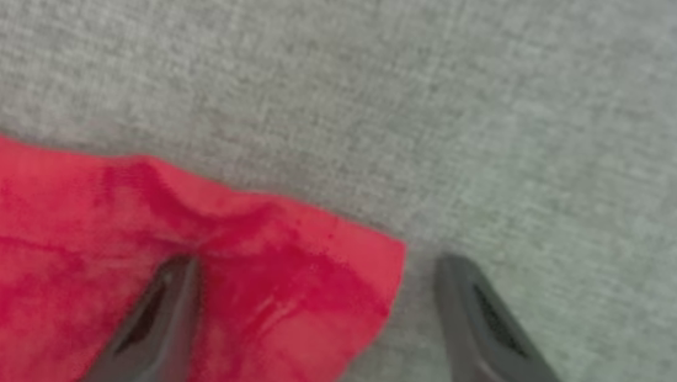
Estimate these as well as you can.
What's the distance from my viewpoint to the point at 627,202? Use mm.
98
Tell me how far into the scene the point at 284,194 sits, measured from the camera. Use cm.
8.7
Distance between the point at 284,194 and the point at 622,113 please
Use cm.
5.5
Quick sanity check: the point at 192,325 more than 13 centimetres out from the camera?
No.
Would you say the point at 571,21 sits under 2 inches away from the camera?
No.
